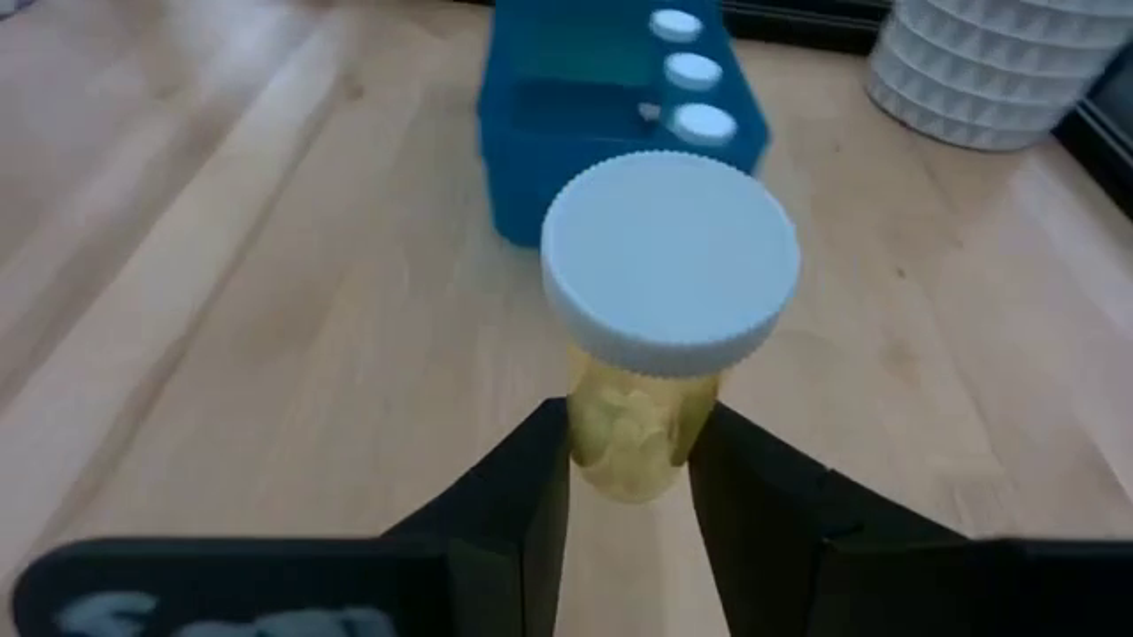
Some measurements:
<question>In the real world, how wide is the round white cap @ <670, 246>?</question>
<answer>2.6 cm</answer>
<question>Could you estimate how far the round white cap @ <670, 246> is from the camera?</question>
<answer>5.9 cm</answer>
